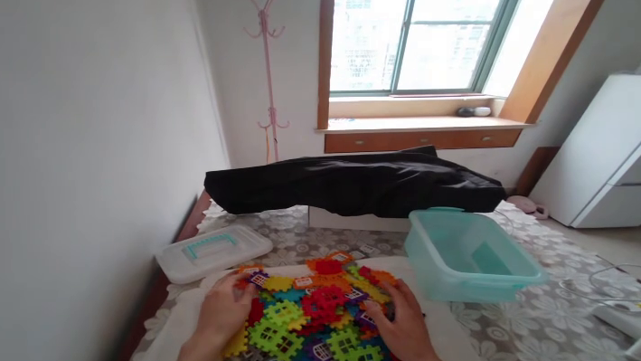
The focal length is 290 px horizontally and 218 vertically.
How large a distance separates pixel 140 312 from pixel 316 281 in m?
0.347

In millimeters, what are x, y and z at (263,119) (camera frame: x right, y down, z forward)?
(-335, -451, 1731)

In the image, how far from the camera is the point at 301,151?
1.912m

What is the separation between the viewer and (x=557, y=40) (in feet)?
6.871

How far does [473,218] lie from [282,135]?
1375 mm

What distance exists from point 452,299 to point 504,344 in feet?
0.371

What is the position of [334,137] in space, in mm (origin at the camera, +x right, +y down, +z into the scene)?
(89, -374, 2074)

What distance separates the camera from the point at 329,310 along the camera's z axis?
42.6cm

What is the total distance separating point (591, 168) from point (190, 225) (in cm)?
266.6

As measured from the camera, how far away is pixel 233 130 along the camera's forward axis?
178.5 cm

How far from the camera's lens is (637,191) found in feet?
7.054

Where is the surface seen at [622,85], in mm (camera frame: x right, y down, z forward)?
(1780, -725, 1974)

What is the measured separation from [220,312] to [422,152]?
70.7 cm

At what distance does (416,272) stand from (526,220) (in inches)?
19.71

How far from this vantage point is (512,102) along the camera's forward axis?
8.007 ft

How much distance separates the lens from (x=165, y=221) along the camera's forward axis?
74.9 centimetres

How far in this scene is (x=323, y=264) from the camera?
58.0 cm

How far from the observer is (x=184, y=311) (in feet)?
1.482
